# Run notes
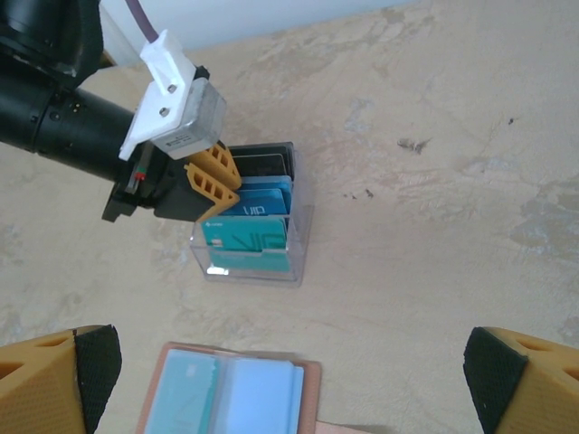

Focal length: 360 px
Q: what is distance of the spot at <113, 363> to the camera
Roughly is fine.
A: 9 cm.
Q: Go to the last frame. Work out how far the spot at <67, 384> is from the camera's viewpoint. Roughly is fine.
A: 8 cm.
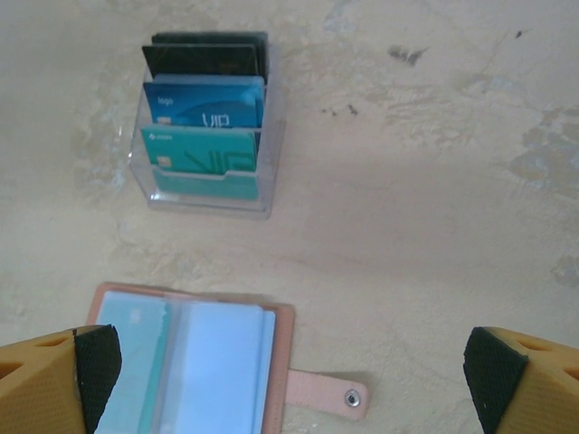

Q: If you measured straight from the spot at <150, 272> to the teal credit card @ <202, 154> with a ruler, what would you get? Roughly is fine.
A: 10 cm.
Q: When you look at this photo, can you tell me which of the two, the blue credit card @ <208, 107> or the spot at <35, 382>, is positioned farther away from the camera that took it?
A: The blue credit card @ <208, 107>.
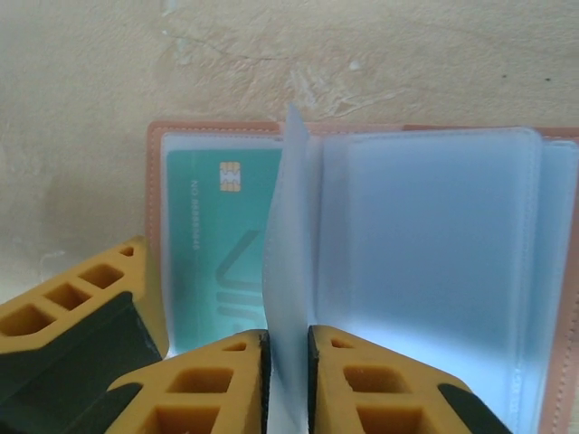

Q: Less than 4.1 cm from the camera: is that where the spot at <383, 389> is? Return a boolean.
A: False
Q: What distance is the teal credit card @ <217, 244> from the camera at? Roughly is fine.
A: 14 cm.
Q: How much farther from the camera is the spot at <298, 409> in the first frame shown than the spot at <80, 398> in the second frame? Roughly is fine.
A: 20 cm.
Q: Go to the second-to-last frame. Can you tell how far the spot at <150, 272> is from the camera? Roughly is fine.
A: 29 cm.
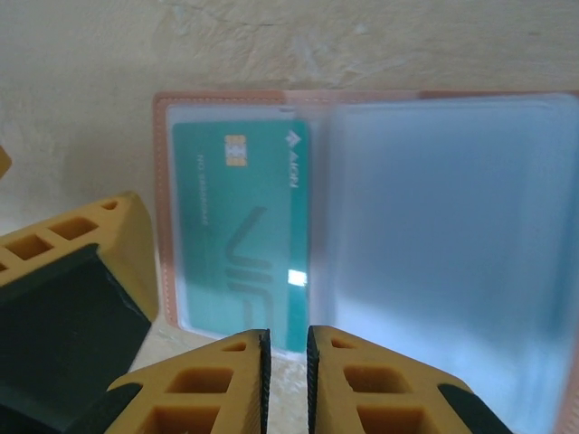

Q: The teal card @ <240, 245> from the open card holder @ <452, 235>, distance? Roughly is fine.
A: 7 cm.
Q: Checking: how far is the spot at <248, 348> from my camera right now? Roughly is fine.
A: 8 cm.
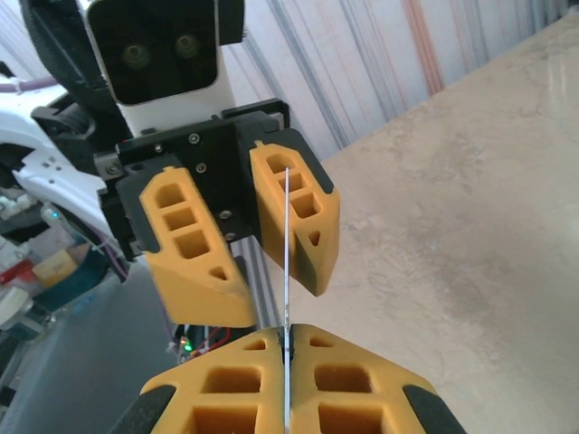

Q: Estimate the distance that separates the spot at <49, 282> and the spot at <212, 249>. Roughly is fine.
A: 86 cm.
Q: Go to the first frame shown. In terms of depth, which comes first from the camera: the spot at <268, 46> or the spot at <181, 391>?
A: The spot at <181, 391>.
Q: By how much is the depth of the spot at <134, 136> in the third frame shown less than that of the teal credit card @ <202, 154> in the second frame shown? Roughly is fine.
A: 11 cm.
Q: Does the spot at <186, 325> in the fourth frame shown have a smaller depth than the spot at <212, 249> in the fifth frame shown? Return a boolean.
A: False
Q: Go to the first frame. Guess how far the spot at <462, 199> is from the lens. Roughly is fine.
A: 34 cm.
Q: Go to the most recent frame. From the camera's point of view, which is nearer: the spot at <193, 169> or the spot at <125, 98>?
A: The spot at <125, 98>.
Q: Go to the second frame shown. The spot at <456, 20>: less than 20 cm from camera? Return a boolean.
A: False
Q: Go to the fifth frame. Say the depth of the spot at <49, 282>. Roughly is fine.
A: 79 cm.
